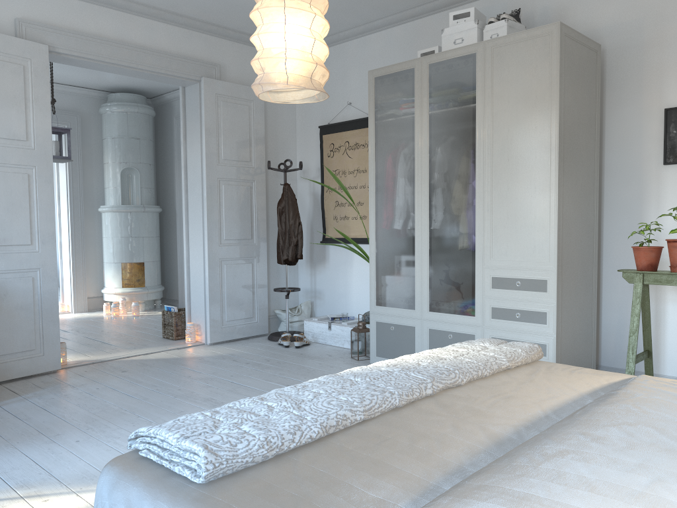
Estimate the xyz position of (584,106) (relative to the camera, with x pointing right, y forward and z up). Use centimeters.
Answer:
(151, 359, 97)

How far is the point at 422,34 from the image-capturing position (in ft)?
15.8

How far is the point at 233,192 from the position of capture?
17.5 feet

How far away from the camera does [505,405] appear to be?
5.08 feet

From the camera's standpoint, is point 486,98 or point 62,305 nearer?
point 486,98

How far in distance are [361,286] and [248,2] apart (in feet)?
8.49

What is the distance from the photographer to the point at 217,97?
518 centimetres

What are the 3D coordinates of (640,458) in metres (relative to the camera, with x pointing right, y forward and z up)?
(0.54, 1.05, -0.35)

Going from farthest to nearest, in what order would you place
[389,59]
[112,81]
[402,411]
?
1. [112,81]
2. [389,59]
3. [402,411]

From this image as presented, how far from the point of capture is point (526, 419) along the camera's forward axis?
57.2 inches

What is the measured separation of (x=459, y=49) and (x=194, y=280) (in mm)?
3046

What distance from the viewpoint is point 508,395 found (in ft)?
5.39

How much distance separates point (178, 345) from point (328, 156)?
2229mm

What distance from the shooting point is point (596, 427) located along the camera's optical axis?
1221 millimetres

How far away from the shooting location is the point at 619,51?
378 cm

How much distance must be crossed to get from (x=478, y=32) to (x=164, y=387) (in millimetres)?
3096

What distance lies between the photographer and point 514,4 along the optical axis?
4259 millimetres

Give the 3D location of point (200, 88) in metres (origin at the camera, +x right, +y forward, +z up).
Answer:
(-1.21, 5.15, 1.55)

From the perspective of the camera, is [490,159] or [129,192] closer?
[490,159]

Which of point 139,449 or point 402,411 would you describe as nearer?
point 139,449

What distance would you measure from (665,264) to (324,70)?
2.56 meters

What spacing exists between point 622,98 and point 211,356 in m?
3.54

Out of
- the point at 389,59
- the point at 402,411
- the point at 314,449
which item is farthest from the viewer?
the point at 389,59
